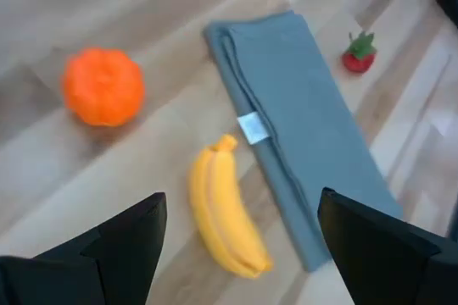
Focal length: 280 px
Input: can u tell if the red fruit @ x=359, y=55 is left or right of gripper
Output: From what I can see, right.
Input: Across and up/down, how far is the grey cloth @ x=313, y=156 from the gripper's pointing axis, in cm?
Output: You'd move 8.1 cm right and 3.3 cm down.
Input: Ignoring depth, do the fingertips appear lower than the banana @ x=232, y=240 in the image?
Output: No.
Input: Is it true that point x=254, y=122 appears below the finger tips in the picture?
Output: No.
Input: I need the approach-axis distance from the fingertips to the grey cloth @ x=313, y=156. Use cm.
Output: The grey cloth @ x=313, y=156 is 14.5 cm ahead.
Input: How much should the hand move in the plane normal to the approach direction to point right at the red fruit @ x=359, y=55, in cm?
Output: Shift 14.6 cm right and 5.6 cm up.
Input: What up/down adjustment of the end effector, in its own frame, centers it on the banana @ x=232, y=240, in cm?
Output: Go 5.8 cm down.
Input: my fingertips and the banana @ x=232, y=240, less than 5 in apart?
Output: yes
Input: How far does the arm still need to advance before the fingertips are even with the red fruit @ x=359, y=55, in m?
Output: 0.221 m more.
